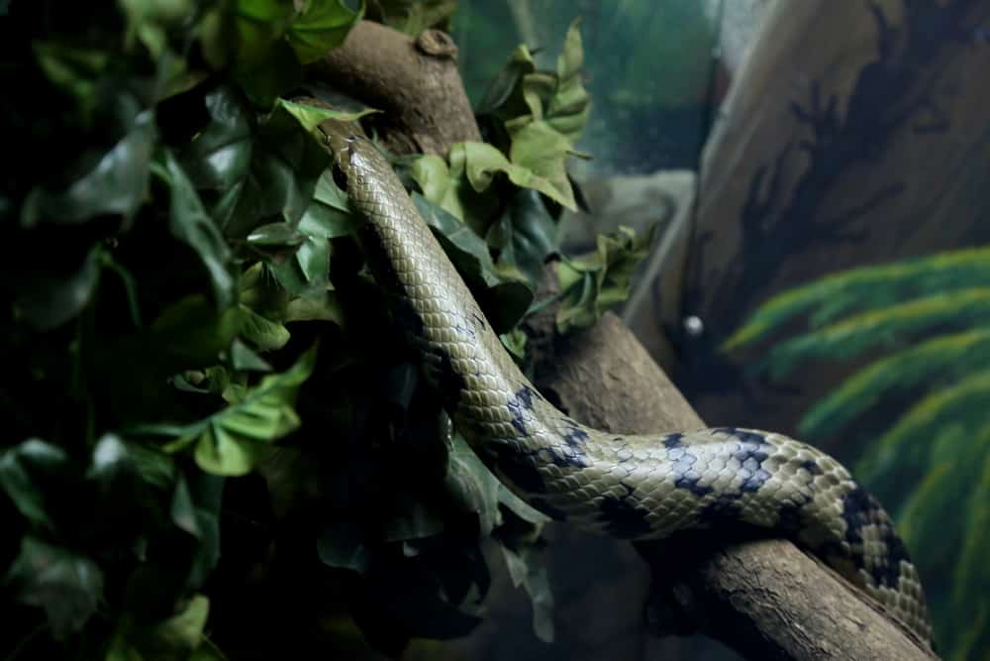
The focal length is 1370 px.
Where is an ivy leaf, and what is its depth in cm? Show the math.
Pixel: (243, 422)
Opposite edges: (167, 450), (314, 363)
Size in the image = √((314 − 167)² + (450 − 363)²) = 171 px
Real size ≈ 7.0 cm
Depth = focal length × real size / size in the image = 1370 × 7.0 / 171 = 56.1 cm
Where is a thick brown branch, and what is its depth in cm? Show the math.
Pixel: (404, 86)
Opposite edges: (343, 45), (479, 138)
Size in the image = √((479 − 343)² + (138 − 45)²) = 165 px
Real size ≈ 9.6 cm
Depth = focal length × real size / size in the image = 1370 × 9.6 / 165 = 79.7 cm
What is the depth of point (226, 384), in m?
0.64
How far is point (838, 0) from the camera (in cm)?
101.4
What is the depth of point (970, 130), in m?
1.02
